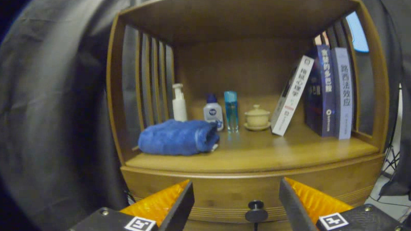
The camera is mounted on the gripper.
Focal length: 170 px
From the viewpoint of this photo, the white pump bottle at 179,103 is 53.2 cm away.
The estimated depth of the saucer at 257,129 from the camera is 48.4 cm.
The depth of the dark round knob at 256,206 is 23.2 cm.
In the real scene, the countertop at 264,150 and the white pump bottle at 179,103 are separated by 31.9 cm, point to point.
distance from the saucer at 257,129 to the dark round knob at 256,206 is roughly 29.3 cm
The rolled blue towel at 178,137 has a depth from the camera of 34.0 cm.
